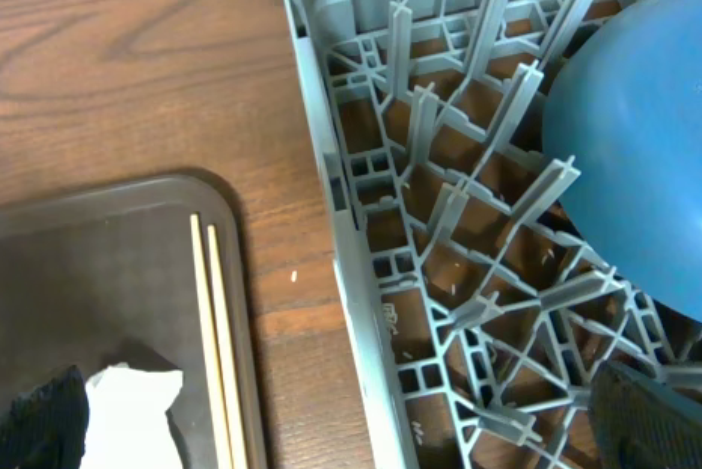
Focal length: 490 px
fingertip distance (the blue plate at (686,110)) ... 21.8 centimetres
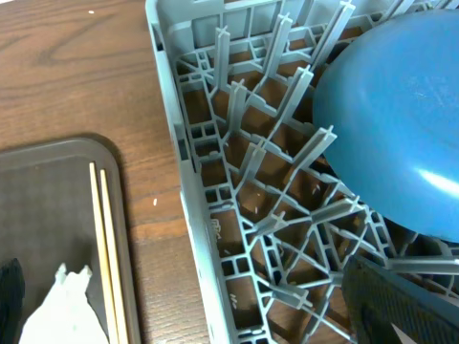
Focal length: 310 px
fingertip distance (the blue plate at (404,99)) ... 21.6 centimetres
